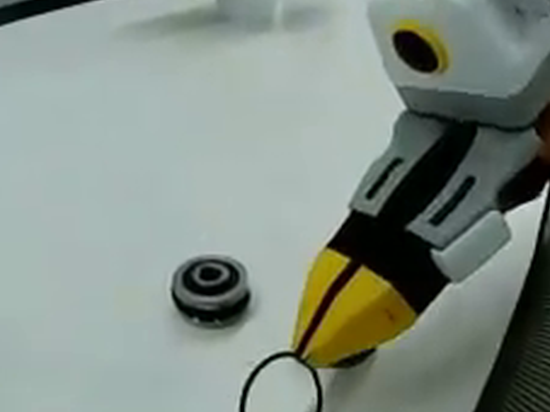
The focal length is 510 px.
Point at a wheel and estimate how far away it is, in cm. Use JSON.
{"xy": [209, 287], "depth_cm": 27.0}
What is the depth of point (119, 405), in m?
0.23
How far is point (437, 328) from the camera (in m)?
0.28
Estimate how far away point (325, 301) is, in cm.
21.3
